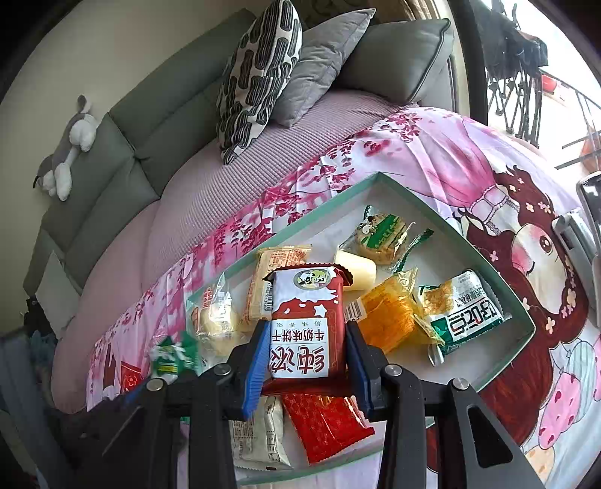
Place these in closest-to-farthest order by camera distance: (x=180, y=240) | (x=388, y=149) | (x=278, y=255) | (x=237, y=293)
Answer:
(x=278, y=255) → (x=237, y=293) → (x=388, y=149) → (x=180, y=240)

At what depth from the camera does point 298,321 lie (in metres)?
0.11

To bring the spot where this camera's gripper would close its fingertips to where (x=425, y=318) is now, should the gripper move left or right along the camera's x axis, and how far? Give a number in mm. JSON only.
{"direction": "right", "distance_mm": 83}

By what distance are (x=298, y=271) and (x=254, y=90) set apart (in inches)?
17.71

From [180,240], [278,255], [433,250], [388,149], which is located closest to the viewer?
[433,250]

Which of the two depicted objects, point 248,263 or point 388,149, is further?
point 388,149

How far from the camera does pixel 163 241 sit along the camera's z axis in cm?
46.3

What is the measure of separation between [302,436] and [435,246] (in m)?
0.21

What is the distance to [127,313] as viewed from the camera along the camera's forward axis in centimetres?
40.2

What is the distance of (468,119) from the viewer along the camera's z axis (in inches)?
10.35

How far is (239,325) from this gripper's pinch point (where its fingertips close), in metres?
0.11

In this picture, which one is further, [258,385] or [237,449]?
[237,449]

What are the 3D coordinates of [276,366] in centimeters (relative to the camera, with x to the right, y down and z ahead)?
(-1.3, 4.8, 10.1)

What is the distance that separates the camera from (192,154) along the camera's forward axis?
0.75m

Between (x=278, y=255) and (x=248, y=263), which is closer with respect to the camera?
(x=278, y=255)

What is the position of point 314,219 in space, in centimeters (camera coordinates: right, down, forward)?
(1.1, -5.3, 26.2)

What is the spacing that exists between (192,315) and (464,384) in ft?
0.78

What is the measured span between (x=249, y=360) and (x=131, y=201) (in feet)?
3.44

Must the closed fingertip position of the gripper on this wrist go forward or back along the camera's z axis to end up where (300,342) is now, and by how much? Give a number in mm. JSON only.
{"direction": "back", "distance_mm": 25}

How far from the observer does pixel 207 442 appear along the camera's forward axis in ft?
0.14

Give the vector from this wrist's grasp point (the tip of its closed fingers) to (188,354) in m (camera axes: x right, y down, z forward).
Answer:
(-0.094, 0.034, 0.028)

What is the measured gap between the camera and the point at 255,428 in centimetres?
16.3

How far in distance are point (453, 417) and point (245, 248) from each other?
1.014ft

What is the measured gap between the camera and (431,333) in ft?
0.43

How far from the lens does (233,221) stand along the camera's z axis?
37.4 cm

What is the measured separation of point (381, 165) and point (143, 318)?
0.49 metres

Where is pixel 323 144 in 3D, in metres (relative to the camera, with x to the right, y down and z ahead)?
(0.035, -0.219, 0.378)
